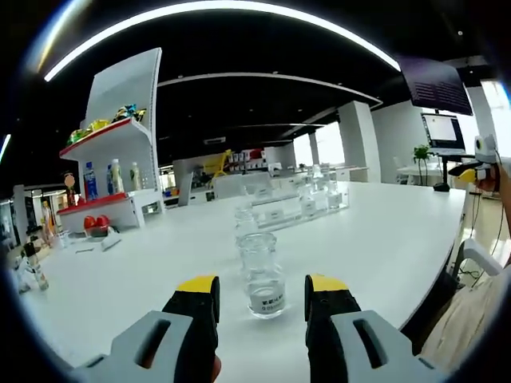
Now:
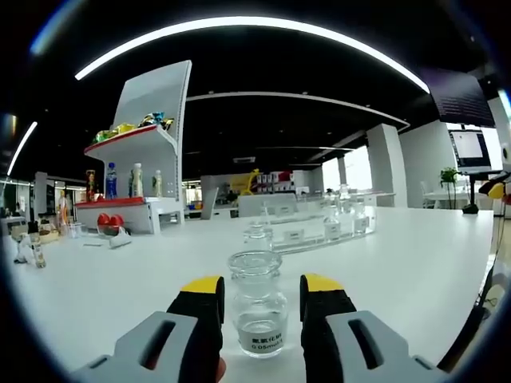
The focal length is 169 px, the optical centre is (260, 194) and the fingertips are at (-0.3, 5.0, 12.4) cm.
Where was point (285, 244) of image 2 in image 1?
[267, 223]
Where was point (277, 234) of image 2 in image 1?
[259, 215]
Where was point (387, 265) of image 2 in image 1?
[360, 237]
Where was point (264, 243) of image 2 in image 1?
[254, 225]
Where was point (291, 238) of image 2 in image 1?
[272, 218]
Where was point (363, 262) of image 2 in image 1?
[339, 235]
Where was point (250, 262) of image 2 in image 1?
[252, 243]
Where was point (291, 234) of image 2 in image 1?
[272, 213]
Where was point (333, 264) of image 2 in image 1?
[312, 238]
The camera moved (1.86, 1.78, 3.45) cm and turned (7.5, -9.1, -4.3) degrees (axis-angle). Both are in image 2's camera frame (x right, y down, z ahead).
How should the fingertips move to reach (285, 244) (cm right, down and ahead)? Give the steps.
Same point in image 1: (267, 223)
Lens distortion: small
Corrected for the turn = (267, 223) rotated by (-7.5, 9.1, 4.3) degrees = (292, 249)
Parallax in x = 292 − 285 = 7 px, too small to triangulate
Estimated depth ≈ 37.5 cm
Right of the camera ≈ 5.7 cm
Down from the camera ≈ 11.6 cm
From the fingertips = (right, down, depth) − fingertips = (5.7, 11.6, 37.5) − (-0.3, 5.0, 12.4) = (6.0, 6.6, 25.1) cm
Would closing now pinch that exact spot? no
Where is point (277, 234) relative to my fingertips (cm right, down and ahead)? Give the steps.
Same point in image 1: (259, 215)
Lens distortion: small
Corrected for the turn = (259, 215) rotated by (-7.5, 9.1, 4.3) degrees = (284, 239)
Parallax in x = 284 − 277 = 7 px, too small to triangulate
Estimated depth ≈ 38.5 cm
Right of the camera ≈ 3.9 cm
Down from the camera ≈ 9.5 cm
From the fingertips = (right, down, depth) − fingertips = (3.9, 9.5, 38.5) − (-0.3, 5.0, 12.4) = (4.2, 4.5, 26.1) cm
Would closing now pinch that exact spot? no
